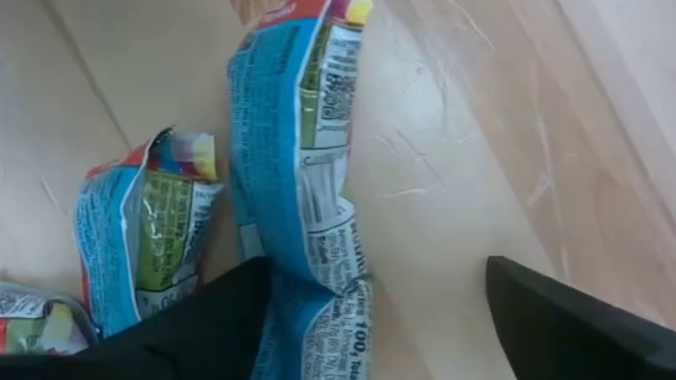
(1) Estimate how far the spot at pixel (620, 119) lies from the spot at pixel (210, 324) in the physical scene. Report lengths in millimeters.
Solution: I'd say 120 mm.
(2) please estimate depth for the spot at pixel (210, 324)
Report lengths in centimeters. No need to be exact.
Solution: 7 cm, roughly.
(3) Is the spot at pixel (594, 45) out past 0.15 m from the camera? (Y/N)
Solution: N
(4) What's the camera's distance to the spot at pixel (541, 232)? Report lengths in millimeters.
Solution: About 113 mm.
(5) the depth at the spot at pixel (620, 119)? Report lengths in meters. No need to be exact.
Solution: It's about 0.11 m away.
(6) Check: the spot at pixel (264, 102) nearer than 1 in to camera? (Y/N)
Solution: N
